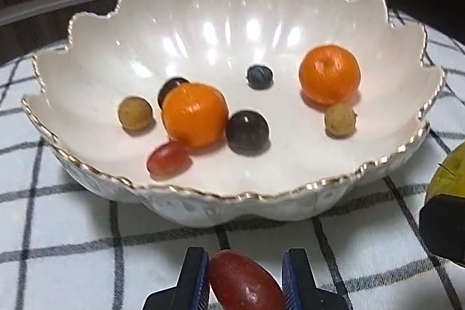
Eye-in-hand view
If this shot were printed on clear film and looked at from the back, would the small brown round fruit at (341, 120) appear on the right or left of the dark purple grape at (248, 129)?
left

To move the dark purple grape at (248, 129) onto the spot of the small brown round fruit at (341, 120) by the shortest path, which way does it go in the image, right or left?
right

